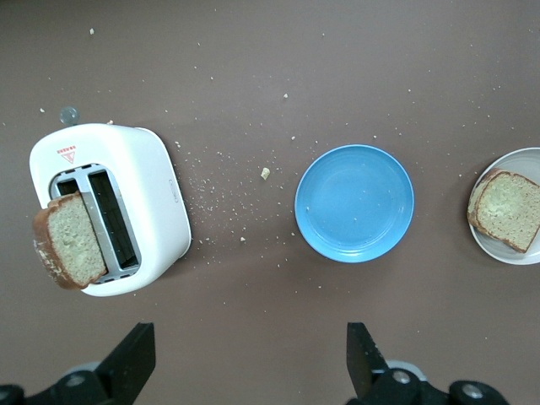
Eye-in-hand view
Stitching this image onto the right end of a panorama, would the toaster sit nearer the stitch line than the far edge?
Yes
From the wrist camera's view, if the gripper slides left, is it moving away from or toward the toaster?
Toward
